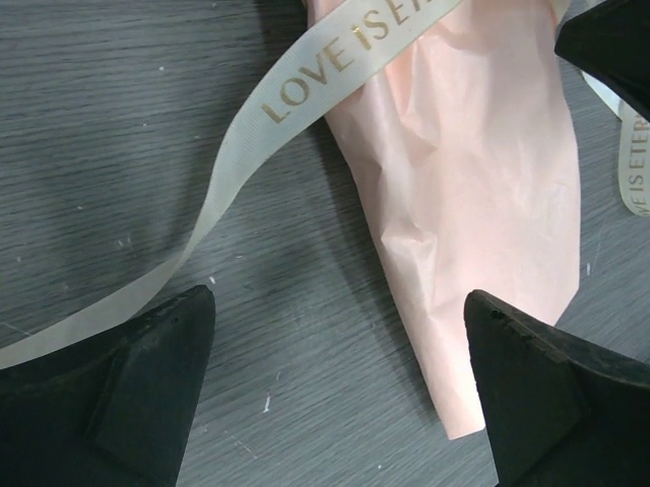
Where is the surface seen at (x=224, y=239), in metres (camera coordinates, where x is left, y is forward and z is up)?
(0.038, 0.170, 0.001)

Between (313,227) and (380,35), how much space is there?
7.9 cm

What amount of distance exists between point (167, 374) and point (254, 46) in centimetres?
12.7

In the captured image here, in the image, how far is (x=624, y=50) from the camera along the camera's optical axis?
5.68 inches

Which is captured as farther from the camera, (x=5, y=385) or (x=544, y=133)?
(x=544, y=133)

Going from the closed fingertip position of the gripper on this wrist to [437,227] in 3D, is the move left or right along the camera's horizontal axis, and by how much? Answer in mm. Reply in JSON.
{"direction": "right", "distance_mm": 41}

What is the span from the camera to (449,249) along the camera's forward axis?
181 mm

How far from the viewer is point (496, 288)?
0.643ft

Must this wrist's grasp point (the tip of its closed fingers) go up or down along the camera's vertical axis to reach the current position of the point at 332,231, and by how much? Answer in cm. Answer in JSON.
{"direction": "up", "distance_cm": 2.4}

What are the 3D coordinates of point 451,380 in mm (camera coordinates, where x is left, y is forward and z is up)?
(-57, 196, -62)

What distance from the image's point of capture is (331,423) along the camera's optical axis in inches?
7.71

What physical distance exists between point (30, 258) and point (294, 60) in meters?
0.10

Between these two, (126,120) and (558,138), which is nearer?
(126,120)

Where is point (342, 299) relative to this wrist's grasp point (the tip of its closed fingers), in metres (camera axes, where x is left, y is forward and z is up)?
(-0.004, 0.047, -0.006)

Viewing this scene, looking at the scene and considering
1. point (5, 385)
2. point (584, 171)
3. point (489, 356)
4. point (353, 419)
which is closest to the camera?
point (5, 385)

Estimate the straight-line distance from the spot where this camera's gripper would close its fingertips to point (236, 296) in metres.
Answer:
0.05

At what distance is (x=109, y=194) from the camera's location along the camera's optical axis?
15.1cm

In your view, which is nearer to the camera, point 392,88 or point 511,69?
point 392,88

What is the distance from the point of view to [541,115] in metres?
0.19

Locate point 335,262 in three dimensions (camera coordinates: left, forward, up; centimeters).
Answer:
(-0.5, 19.4, -0.8)

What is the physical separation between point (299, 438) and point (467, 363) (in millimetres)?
82

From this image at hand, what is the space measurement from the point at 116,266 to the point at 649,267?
367 mm

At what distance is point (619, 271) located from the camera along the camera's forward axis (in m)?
0.31

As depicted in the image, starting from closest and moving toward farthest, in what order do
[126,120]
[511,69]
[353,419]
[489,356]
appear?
1. [489,356]
2. [126,120]
3. [511,69]
4. [353,419]

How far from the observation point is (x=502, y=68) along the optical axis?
178 mm

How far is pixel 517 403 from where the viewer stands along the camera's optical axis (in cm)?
10.2

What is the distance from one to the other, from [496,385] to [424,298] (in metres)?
0.07
